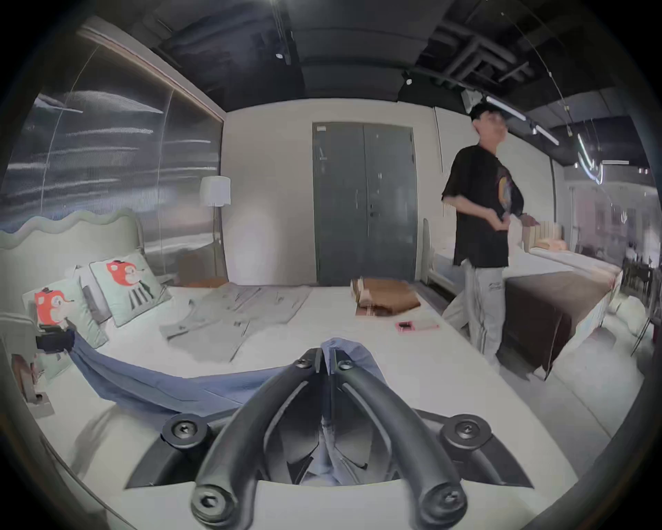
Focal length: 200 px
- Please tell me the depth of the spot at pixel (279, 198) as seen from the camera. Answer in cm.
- 249.9 centimetres.
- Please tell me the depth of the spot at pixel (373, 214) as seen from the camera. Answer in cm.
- 257.8 centimetres.
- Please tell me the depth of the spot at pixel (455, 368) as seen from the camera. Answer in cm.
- 41.9 centimetres.
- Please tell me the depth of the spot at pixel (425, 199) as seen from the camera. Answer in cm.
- 251.5 centimetres.
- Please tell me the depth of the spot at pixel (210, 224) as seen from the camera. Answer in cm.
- 226.4 centimetres.
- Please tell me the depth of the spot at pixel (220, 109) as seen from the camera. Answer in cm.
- 198.7 centimetres.
